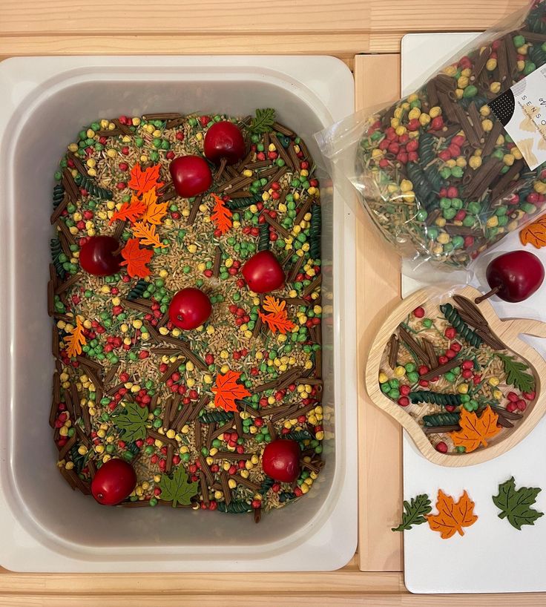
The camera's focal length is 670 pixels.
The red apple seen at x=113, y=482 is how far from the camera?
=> 609 millimeters
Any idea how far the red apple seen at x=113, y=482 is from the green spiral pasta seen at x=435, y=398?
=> 296 millimeters
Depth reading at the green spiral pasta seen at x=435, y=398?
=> 570 millimeters
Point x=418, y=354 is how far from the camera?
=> 572 millimeters
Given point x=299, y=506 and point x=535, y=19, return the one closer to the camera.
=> Point x=535, y=19
